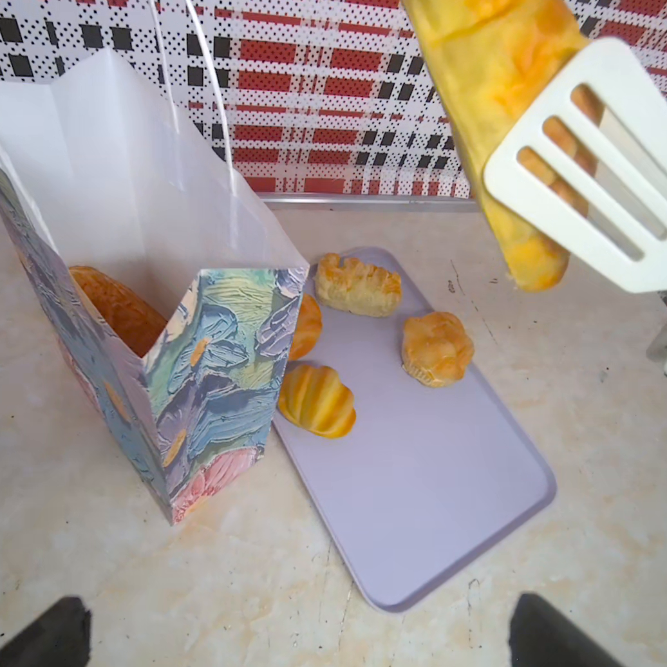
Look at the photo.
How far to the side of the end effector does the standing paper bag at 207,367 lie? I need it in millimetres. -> Left by 52 mm.
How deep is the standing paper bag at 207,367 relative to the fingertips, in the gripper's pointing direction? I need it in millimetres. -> 175 mm.
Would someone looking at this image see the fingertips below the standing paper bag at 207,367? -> Yes.
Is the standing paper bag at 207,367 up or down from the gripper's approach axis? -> Down.
